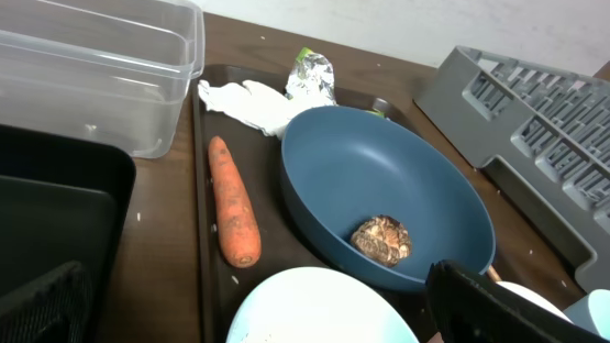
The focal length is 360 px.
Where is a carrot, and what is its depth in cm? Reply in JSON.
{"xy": [237, 228], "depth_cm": 25.0}
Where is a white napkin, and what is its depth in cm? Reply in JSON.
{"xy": [250, 102], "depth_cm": 38.9}
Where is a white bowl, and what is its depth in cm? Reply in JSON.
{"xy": [310, 310], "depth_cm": 22.4}
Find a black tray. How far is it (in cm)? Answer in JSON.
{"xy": [288, 252], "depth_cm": 28.1}
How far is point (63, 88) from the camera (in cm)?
24.3
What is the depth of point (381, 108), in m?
0.510
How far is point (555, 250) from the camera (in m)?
0.408
